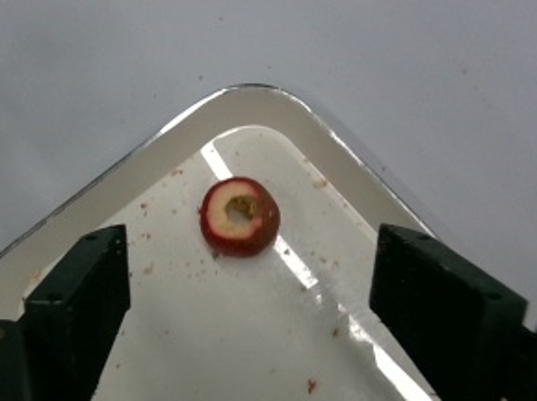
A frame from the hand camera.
Input: Width of the small red fruit slice at x=238, y=212 please. No need to be exact.
Output: Approximately 3 centimeters
Input: please estimate depth for the small red fruit slice at x=238, y=212
No need to be exact.
Output: Approximately 14 centimeters
Input: Give the depth of the tray relative to the camera. No need to be exact.
Output: Approximately 14 centimeters
